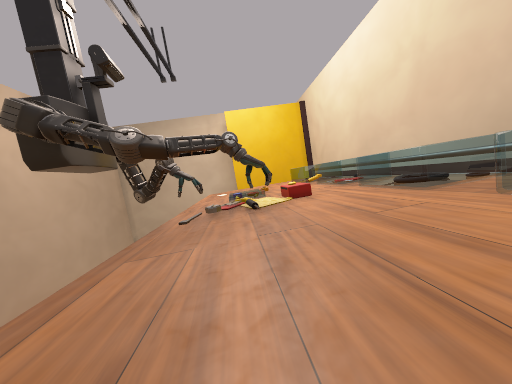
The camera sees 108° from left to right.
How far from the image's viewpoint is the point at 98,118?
83.4 centimetres

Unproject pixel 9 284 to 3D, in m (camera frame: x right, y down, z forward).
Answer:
(-1.735, 0.651, 1.302)

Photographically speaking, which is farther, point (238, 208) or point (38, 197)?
point (38, 197)

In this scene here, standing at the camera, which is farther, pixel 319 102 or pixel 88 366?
pixel 319 102

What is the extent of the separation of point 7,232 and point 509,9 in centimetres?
303.7

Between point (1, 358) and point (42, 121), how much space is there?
2.289ft

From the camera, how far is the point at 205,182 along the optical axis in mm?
2910

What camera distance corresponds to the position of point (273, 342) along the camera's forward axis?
0.136m

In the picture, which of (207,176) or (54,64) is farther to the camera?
(207,176)

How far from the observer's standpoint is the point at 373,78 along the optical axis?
1.413 meters

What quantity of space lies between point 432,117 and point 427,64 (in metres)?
0.294

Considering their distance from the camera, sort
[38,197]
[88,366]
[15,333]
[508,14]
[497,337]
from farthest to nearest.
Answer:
[38,197], [508,14], [15,333], [88,366], [497,337]

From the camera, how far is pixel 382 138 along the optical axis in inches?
56.15

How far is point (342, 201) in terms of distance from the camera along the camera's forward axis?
0.574 metres

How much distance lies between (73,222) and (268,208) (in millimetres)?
2273

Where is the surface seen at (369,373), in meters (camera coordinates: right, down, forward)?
(0.065, 0.105, 0.107)

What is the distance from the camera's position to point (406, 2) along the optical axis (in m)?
1.091

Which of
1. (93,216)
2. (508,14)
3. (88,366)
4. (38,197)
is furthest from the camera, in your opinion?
(93,216)

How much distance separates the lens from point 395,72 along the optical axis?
123.2 cm

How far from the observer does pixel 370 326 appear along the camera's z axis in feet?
0.447

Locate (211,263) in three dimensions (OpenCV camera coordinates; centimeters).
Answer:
(-6.9, 11.1, 28.7)

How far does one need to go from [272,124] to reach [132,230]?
2.641 meters

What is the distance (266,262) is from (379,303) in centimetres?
13.8
